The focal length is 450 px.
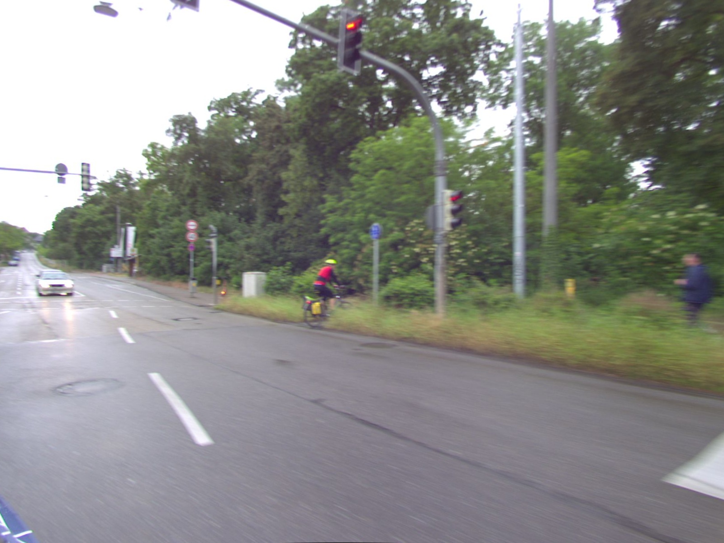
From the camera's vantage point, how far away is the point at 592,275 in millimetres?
29320

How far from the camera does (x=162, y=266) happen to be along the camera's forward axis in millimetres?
43706

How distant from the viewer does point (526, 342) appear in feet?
25.5

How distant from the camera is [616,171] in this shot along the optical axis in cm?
3867

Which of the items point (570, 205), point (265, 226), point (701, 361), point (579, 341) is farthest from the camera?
point (265, 226)

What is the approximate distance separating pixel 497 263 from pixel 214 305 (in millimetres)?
11998

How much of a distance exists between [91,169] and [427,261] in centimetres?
1587

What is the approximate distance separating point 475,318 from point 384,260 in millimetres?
9600

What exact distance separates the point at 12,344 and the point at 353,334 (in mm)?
6680

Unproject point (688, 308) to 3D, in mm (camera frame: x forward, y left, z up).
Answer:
(7320, -5136, -563)

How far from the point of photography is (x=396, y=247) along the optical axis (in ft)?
63.0

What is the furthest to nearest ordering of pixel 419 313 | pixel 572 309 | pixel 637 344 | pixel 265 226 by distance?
pixel 265 226
pixel 419 313
pixel 572 309
pixel 637 344

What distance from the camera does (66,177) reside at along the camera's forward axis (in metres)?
19.5

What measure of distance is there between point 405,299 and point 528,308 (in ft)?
10.9

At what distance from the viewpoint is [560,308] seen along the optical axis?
8480 mm

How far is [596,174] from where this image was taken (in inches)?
1417

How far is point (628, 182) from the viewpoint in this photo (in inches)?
1558

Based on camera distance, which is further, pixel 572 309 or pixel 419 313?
pixel 419 313

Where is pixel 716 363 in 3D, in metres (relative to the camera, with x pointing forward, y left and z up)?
(5.81, -4.41, -1.11)

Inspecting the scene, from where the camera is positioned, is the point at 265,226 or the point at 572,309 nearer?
the point at 572,309

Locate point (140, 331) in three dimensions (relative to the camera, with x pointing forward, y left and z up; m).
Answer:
(9.99, 4.99, -1.32)

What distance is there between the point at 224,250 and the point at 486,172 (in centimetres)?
1975

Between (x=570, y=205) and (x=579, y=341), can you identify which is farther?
(x=570, y=205)
